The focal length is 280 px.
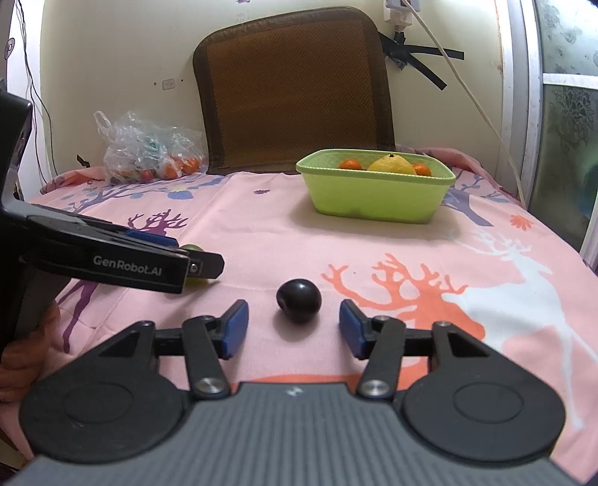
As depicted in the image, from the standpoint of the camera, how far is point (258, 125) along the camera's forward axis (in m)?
0.525

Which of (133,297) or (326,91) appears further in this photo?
(326,91)

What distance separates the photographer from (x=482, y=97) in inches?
16.87

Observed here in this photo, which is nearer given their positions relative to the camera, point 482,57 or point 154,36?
point 482,57

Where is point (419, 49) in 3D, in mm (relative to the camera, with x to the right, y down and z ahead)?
(251, -370, 411)

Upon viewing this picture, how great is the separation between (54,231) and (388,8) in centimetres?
57.2

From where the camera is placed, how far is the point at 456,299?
15.9cm

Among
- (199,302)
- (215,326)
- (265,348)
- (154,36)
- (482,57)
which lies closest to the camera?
(215,326)

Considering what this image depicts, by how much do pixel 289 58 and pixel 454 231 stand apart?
16.87 inches

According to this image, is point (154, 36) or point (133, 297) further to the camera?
point (154, 36)

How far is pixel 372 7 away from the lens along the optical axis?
38.8cm

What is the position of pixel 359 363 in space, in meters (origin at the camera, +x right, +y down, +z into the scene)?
(0.035, 0.065, 0.131)

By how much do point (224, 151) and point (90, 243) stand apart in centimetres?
50.8

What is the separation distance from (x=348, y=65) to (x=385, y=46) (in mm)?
88

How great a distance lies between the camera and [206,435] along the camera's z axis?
0.040m

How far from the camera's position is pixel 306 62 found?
17.77 inches

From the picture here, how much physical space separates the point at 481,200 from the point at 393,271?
0.233 metres

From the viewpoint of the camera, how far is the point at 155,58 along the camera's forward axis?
19.32 inches

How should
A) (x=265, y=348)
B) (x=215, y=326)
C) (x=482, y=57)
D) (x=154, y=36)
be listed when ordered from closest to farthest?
(x=215, y=326)
(x=265, y=348)
(x=482, y=57)
(x=154, y=36)

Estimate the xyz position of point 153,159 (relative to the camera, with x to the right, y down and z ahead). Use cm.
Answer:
(-28.3, -16.0, 50.1)

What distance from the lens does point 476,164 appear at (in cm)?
44.5

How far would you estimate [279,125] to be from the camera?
0.516 meters

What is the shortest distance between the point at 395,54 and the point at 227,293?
51.9 cm
